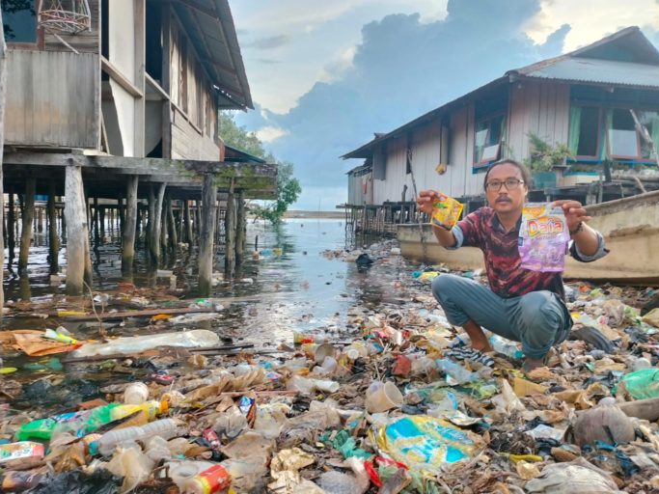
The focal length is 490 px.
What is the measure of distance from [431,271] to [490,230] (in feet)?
27.0

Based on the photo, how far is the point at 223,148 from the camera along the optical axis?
66.9 feet

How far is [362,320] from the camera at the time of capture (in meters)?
6.48

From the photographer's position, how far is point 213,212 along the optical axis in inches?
332

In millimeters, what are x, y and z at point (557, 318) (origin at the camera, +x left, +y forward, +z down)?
(-1405, 2979, 444)

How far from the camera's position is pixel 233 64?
1387 centimetres

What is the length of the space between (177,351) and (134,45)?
21.5 feet

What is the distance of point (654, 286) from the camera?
22.2 ft

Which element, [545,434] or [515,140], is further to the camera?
[515,140]

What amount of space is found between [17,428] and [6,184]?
11948 millimetres

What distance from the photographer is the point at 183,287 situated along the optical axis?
9.75 metres

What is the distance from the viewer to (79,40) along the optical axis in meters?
7.00

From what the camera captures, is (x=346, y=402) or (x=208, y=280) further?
(x=208, y=280)

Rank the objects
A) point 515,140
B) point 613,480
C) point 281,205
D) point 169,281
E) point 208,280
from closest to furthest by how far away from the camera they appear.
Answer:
point 613,480 → point 208,280 → point 169,281 → point 515,140 → point 281,205

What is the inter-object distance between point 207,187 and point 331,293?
10.1 ft

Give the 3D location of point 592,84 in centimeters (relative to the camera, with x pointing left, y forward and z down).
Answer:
(-642, 1174, -396)

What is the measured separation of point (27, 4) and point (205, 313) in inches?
211

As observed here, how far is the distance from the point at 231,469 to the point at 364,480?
22.4 inches

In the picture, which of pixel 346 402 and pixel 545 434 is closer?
pixel 545 434

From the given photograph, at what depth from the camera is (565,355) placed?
11.7ft

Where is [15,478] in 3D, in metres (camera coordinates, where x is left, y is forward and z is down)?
(1.35, 2.13, 1.00)

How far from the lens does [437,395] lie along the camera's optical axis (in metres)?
2.88

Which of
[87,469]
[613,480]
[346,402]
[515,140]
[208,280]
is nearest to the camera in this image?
[613,480]
